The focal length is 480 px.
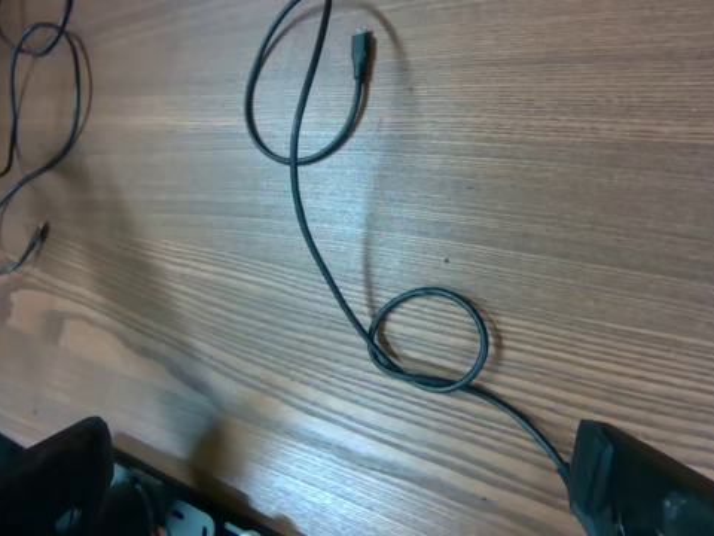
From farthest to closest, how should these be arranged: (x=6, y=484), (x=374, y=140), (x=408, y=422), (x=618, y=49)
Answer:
(x=374, y=140), (x=408, y=422), (x=618, y=49), (x=6, y=484)

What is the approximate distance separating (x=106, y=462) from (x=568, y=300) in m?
0.299

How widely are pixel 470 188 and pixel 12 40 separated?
71.1 centimetres

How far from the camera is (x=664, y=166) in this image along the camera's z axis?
301mm

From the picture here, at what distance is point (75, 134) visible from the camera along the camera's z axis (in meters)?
0.592

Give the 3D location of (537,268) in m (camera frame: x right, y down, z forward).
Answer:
(0.124, 0.001, 0.333)

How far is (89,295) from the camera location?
559mm

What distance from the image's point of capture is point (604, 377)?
1.016 feet

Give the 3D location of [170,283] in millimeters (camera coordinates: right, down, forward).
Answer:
(-194, 16, 498)

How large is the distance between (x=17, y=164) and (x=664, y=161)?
75.3cm

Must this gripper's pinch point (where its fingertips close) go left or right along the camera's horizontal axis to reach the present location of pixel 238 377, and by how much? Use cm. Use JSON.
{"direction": "left", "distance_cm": 10.9}

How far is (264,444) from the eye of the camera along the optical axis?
43.2cm

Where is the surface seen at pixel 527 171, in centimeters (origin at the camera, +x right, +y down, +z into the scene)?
(12.0, -6.7, 34.0)

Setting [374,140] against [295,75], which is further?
[295,75]

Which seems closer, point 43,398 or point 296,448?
point 296,448

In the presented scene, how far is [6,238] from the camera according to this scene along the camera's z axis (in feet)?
2.145

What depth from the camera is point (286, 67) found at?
0.445 metres

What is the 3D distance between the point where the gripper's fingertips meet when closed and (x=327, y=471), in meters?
0.334

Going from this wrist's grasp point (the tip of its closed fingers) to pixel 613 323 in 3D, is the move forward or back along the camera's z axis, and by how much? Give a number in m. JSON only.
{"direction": "forward", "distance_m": 0.214}

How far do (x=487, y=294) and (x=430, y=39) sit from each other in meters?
0.204

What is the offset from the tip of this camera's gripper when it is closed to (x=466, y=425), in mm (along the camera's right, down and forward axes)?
(80, 79, 254)

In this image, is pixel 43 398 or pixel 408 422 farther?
pixel 43 398

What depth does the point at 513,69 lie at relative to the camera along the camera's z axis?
348mm

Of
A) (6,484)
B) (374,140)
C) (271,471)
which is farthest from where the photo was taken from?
(271,471)

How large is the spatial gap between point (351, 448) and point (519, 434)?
13.4 centimetres

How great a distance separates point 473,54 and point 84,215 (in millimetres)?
478

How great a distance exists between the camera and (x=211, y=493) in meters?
0.456
